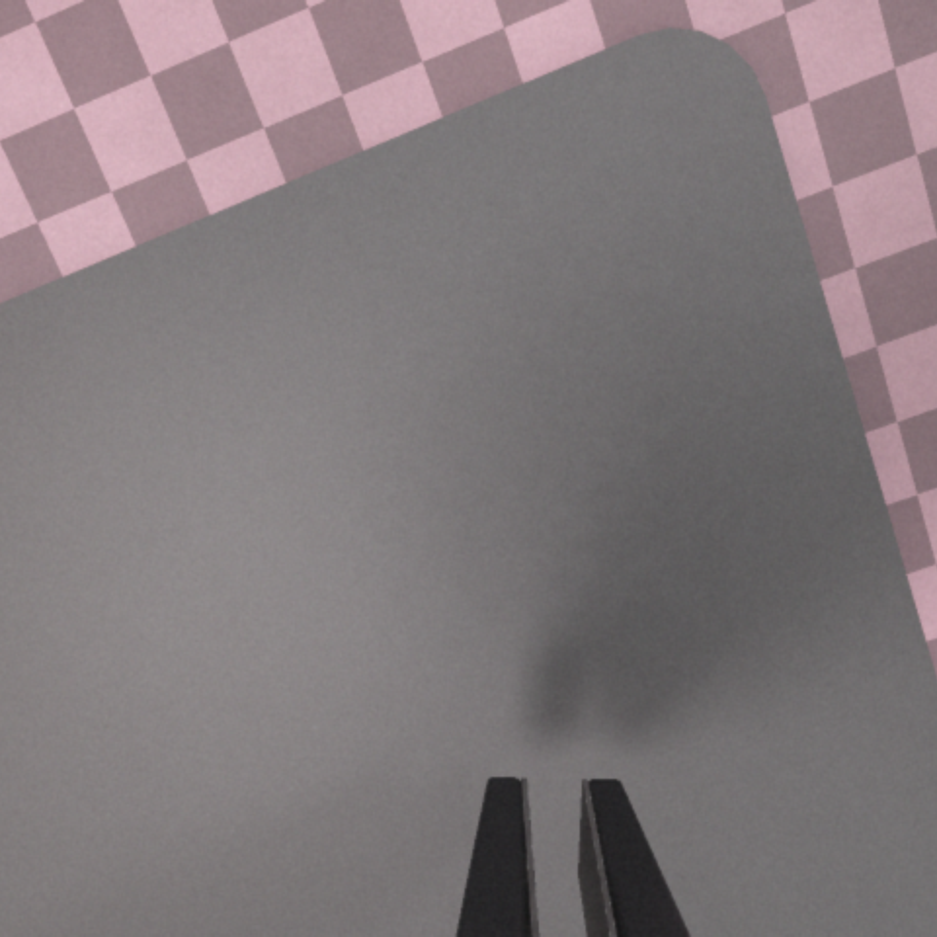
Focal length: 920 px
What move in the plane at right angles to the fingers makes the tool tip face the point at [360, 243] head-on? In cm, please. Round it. left by 3, then up by 7
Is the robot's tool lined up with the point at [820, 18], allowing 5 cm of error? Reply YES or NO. NO.
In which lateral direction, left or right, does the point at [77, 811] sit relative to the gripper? left
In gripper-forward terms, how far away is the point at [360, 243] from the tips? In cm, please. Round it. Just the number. 2
